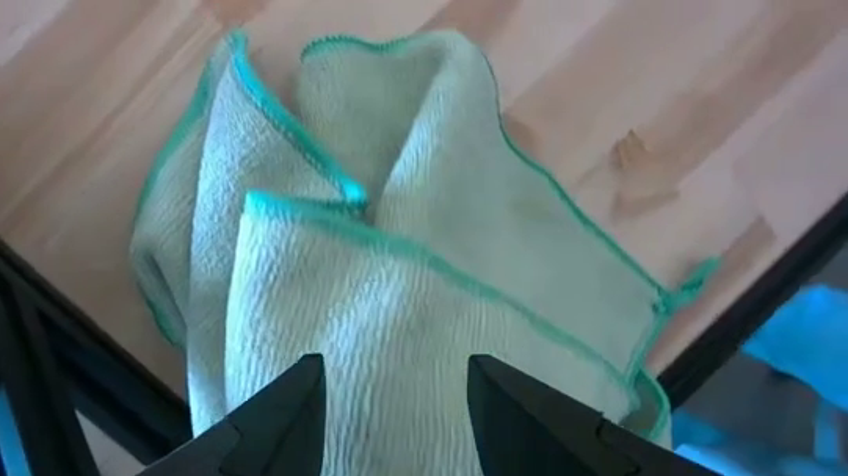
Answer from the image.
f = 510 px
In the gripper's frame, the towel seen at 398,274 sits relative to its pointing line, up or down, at 0.5cm up.
